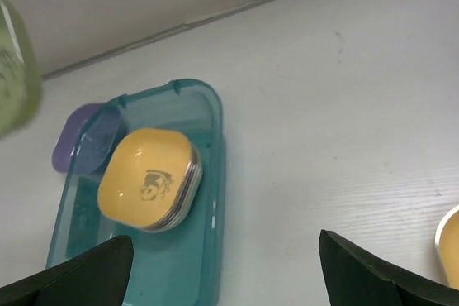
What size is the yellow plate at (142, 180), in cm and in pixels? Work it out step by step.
True size ≈ 14.3 cm
Edges: (129, 224), (158, 129)
Size in the image = √((158 − 129)² + (224 − 129)²) = 99 px
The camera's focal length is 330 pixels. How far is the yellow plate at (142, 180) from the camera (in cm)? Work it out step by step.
Distance from the camera = focal length × true size ÷ size in the image = 330 × 14.3 ÷ 99 = 47.7 cm
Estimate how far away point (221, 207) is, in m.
0.454
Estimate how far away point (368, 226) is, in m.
0.374
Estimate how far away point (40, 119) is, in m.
0.713
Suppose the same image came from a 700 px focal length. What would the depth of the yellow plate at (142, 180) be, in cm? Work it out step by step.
Distance from the camera = focal length × true size ÷ size in the image = 700 × 14.3 ÷ 99 = 101.1 cm
